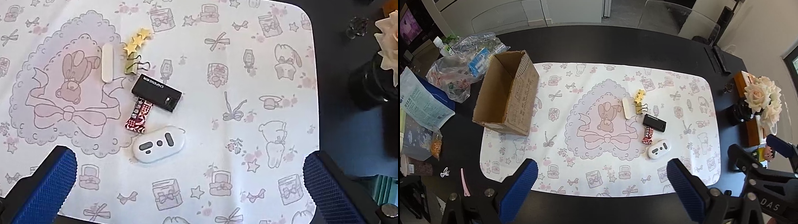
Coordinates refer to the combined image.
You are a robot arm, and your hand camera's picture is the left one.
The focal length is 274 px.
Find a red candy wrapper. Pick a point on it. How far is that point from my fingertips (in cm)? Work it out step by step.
Where the fingertips would meet: pixel (191, 148), depth ≈ 12.9 cm
Red candy wrapper: pixel (137, 119), depth ≈ 38.0 cm
Ahead = object depth - fingertip depth = 38.0 - 12.9 = 25.1 cm
Right of the fingertips ≈ -7.4 cm
Down from the fingertips ≈ 3.1 cm
Straight-line distance = √(ahead² + right² + down²) = √(25.1² + (-7.4)² + 3.1²) = 26.4 cm
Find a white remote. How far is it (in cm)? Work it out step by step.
Location: (158, 145)
Edge pixels: (132, 153), (186, 136)
Size in the image = √((186 - 132)² + (153 - 136)²) = 57 px
Real size ≈ 7.9 cm
Depth = focal length · real size / size in the image = 274 · 7.9 / 57 = 38.0 cm
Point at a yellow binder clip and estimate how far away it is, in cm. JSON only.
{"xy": [134, 66], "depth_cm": 41.0}
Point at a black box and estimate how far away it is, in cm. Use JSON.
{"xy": [156, 94], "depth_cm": 39.5}
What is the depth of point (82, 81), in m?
0.406
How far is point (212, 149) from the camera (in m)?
0.384
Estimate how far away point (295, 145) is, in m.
0.391
